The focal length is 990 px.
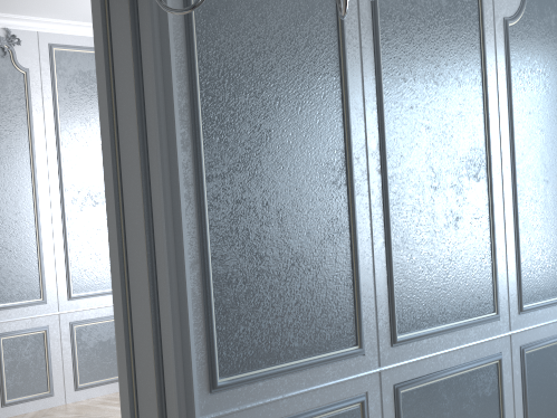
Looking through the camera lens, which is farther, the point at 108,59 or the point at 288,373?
the point at 288,373

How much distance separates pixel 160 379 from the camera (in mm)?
3284

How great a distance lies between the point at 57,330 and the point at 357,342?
379 centimetres

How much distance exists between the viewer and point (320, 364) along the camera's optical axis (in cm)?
372

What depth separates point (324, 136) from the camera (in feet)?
12.4

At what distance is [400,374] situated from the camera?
4.08 meters

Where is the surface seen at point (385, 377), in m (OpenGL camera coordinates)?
(0.44, -0.69, -4.00)

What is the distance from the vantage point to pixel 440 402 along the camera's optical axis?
14.0ft

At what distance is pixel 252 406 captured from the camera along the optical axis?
345 cm

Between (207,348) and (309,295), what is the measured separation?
1.76 feet

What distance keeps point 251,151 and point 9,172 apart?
152 inches

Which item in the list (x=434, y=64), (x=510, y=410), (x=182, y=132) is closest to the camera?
(x=182, y=132)

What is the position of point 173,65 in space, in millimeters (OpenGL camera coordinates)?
(-338, 464, -3253)

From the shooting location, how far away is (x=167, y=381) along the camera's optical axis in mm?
3267

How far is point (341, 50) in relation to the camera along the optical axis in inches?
152

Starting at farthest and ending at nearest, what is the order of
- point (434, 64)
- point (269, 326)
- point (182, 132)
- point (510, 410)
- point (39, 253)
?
point (39, 253) > point (510, 410) > point (434, 64) > point (269, 326) > point (182, 132)

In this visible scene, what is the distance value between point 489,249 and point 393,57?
3.55ft

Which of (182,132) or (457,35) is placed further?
(457,35)

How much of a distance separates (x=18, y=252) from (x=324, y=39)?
384cm

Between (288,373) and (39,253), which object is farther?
(39,253)

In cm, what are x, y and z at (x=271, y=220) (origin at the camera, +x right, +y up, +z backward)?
(-2, -4, -356)

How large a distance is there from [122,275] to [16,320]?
3.79m

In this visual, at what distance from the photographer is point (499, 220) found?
468 cm
